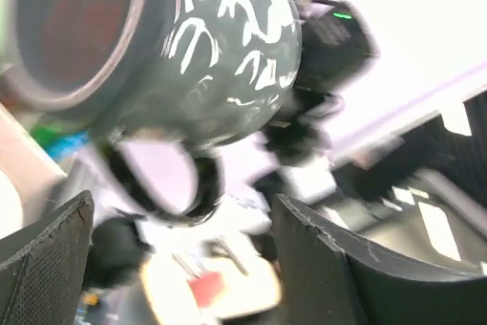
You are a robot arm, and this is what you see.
Question: What is the Euclidean distance from the gripper fingertips to the dark grey mug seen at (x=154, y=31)? Roughly is fine. Reply in plain English.
Answer: Distance is 7 centimeters.

